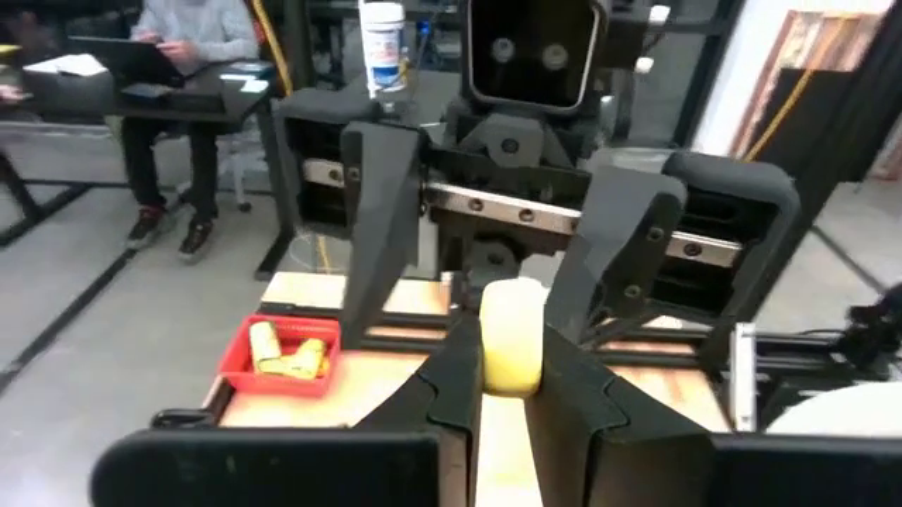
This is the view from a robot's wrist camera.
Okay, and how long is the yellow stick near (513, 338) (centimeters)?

Estimated 2.3 cm.

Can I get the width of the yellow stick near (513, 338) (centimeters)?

Somewhere near 1.2 cm.

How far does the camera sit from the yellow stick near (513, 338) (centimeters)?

Roughly 8.8 cm.

